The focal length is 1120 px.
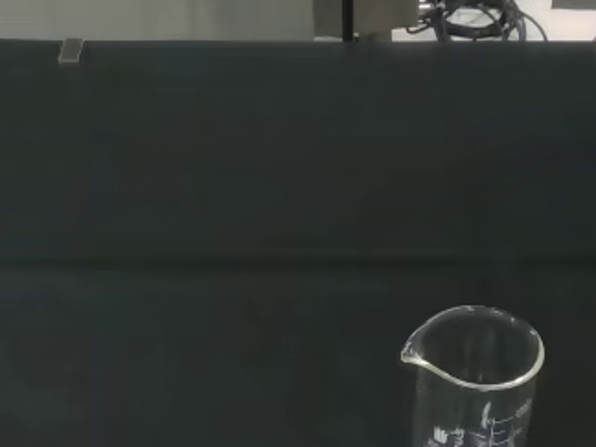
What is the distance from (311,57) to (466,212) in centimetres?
26.6

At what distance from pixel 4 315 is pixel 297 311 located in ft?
0.646

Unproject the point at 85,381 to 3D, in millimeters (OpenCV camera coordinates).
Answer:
(-135, 101, 713)

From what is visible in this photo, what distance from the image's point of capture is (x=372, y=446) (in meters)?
0.666

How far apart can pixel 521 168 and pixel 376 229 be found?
5.71 inches

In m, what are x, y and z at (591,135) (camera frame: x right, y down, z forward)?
(0.245, -0.074, 0.941)

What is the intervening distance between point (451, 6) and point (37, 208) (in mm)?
1804

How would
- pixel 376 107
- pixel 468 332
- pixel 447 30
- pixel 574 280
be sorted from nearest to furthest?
1. pixel 468 332
2. pixel 574 280
3. pixel 376 107
4. pixel 447 30

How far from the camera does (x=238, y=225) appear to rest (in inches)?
33.29

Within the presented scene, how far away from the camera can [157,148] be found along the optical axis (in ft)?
3.048

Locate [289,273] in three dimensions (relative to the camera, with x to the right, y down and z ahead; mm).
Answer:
(-6, 35, 799)

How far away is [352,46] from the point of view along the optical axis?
1068mm

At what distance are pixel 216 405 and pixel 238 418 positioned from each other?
1.8 cm

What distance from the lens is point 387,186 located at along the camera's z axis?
88.4 centimetres

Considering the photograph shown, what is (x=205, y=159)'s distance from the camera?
0.916 metres

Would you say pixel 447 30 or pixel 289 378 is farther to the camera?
pixel 447 30

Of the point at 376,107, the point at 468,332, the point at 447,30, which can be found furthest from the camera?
the point at 447,30

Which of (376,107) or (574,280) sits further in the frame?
(376,107)

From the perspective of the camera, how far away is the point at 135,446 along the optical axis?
0.668 meters

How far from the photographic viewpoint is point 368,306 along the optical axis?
76.9 cm

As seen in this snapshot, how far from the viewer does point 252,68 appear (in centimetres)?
103.4

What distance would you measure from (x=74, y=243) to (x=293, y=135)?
0.711 feet

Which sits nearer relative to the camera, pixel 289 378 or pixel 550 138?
pixel 289 378
